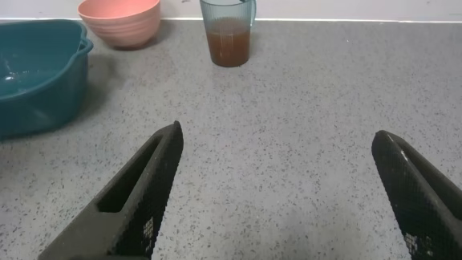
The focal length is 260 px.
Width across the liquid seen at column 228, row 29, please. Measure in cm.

7.0 centimeters

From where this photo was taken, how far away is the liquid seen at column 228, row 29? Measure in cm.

41.4 centimeters

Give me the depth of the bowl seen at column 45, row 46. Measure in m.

0.425 meters

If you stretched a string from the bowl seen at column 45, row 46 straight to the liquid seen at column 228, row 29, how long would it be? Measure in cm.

30.6 centimeters

